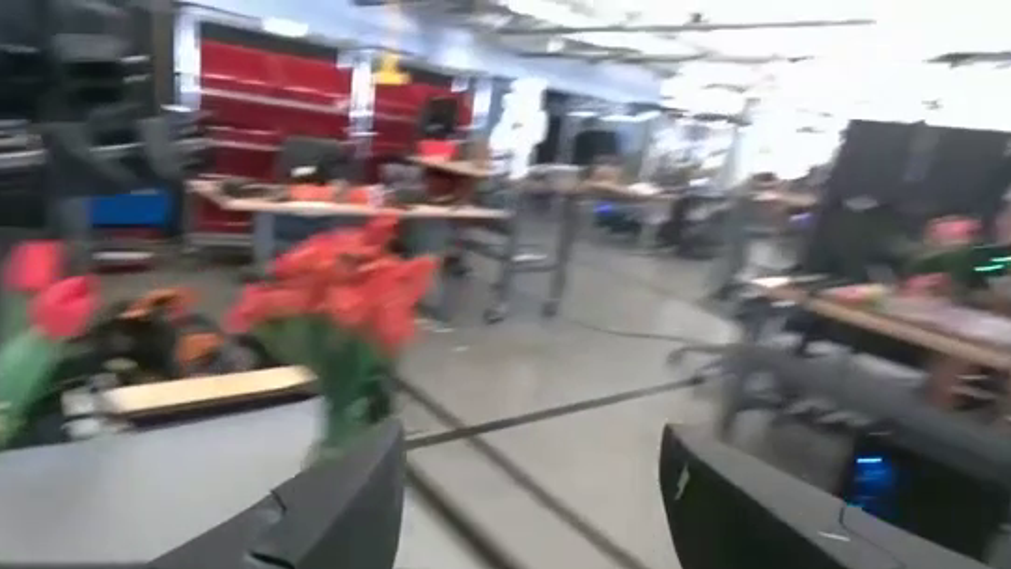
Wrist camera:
Q: Do you know how wide the tulip bud near (45, 297) is (cm)? Answer in JSON.
A: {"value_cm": 4.3}
Q: How far is the red spray near (334, 290) away from the tulip bud near (45, 297) (cm)? Answer in JSON.
A: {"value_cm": 22.1}
Q: In this picture, how far from the camera is the red spray near (334, 290) (cm)? Answer in JSON.
A: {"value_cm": 55.1}
